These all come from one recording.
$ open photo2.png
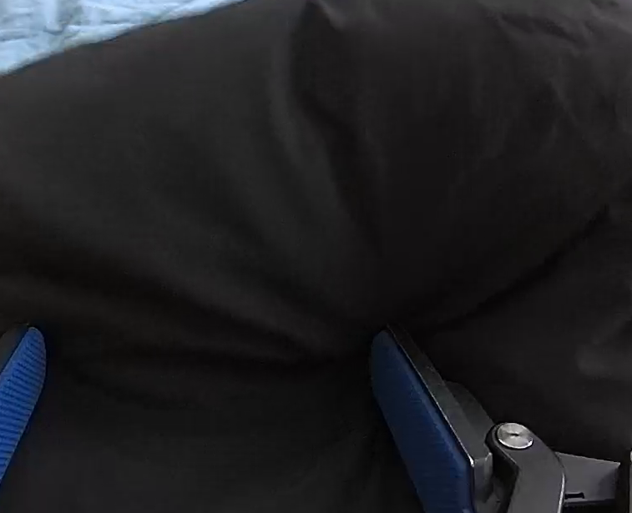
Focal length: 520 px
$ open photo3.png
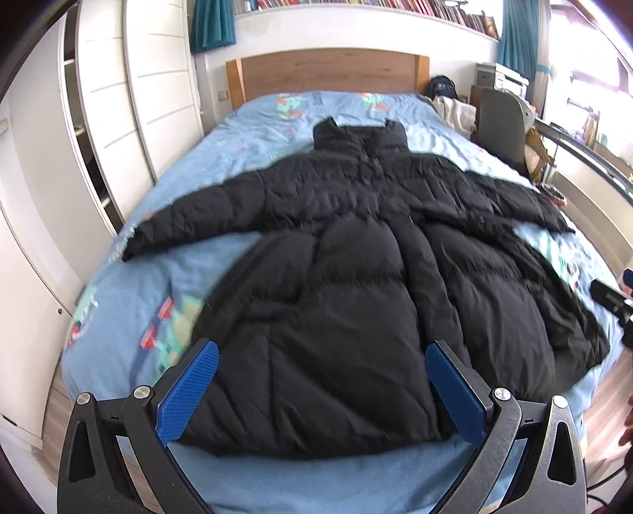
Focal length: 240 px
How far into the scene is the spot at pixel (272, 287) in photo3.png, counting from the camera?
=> The scene depth at the spot at pixel (272, 287) in photo3.png is 289 mm.
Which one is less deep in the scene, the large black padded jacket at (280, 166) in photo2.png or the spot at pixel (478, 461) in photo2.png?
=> Between the large black padded jacket at (280, 166) in photo2.png and the spot at pixel (478, 461) in photo2.png, the lens is nearest to the spot at pixel (478, 461) in photo2.png.
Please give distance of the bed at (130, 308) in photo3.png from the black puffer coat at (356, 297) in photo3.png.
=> The 3D distance between the bed at (130, 308) in photo3.png and the black puffer coat at (356, 297) in photo3.png comes to 396 mm.
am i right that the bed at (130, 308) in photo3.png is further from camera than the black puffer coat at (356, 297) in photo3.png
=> Yes
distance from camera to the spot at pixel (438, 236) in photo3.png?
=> The distance between the lens and the spot at pixel (438, 236) in photo3.png is 320 mm.
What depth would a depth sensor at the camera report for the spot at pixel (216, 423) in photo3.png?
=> From where the picture was taken, the spot at pixel (216, 423) in photo3.png is about 174 mm away.
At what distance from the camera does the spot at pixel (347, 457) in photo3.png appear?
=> The spot at pixel (347, 457) in photo3.png has a depth from the camera of 201 mm.
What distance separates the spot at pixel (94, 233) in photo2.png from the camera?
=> From the lens, the spot at pixel (94, 233) in photo2.png is about 94 mm away.
